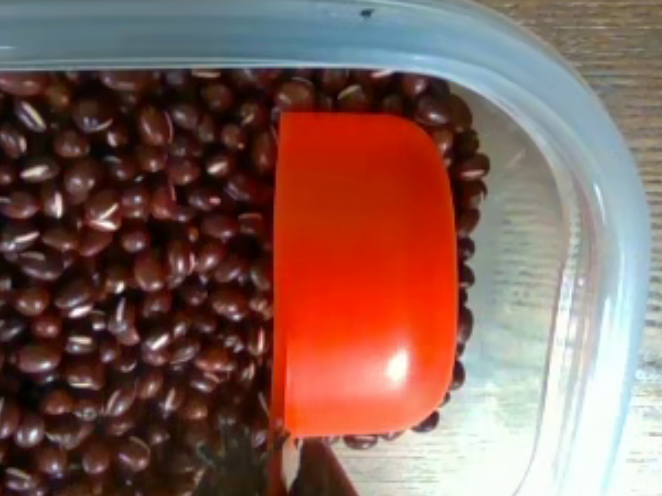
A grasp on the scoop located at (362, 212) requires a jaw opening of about 2.8 centimeters.
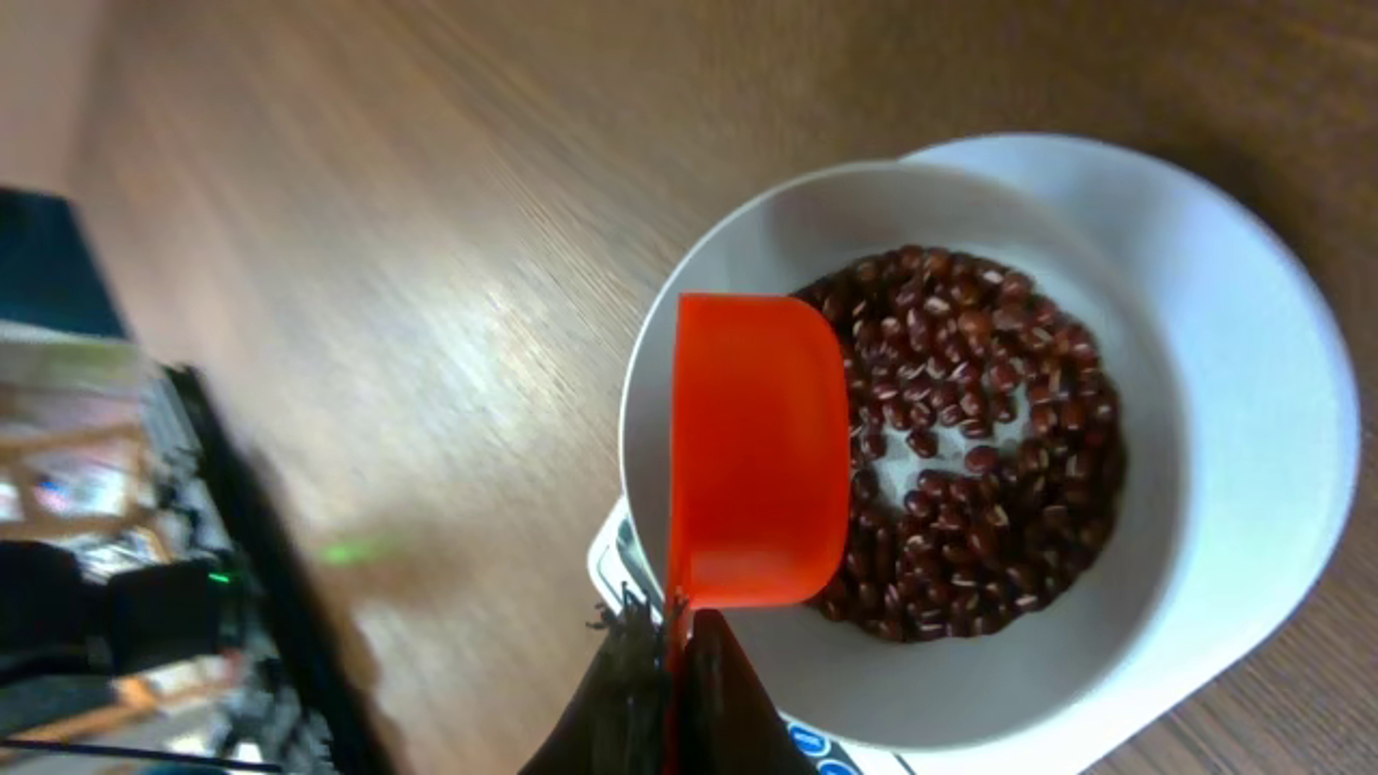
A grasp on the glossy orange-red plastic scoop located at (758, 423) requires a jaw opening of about 2.7 centimeters.
